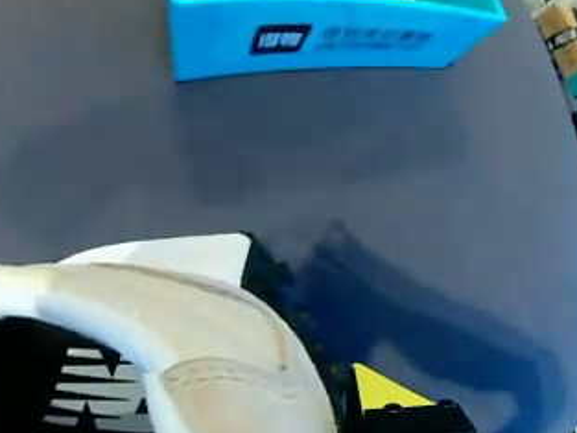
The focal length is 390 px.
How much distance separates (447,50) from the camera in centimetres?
43.9

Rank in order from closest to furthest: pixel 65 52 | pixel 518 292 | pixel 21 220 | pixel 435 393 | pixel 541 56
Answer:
pixel 21 220 < pixel 65 52 < pixel 435 393 < pixel 518 292 < pixel 541 56

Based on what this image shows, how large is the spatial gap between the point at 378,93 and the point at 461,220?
0.643 feet

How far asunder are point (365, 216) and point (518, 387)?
358mm

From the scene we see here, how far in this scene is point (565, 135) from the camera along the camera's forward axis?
1.841ft

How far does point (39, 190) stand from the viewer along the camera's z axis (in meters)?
0.349

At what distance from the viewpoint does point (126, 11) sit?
39.7cm

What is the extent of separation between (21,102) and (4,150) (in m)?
0.058

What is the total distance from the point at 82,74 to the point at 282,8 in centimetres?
24.0

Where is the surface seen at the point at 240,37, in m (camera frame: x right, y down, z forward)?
(-0.048, -0.171, 0.343)

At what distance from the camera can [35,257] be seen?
1.112 ft

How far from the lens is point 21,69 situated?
356mm

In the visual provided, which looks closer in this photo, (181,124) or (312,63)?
(181,124)

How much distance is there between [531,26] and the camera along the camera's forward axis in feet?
1.932

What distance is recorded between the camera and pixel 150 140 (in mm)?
386

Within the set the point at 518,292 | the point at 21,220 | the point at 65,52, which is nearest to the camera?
the point at 21,220

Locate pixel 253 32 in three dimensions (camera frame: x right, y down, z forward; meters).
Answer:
(-0.036, -0.174, 0.337)

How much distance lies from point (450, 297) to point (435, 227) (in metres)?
0.091

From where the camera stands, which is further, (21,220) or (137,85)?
(137,85)

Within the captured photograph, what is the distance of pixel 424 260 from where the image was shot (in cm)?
44.6

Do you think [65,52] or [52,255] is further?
[65,52]

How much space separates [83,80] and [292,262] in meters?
0.312

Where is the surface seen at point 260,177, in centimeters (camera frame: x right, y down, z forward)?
(-2.9, -4.1, 41.0)
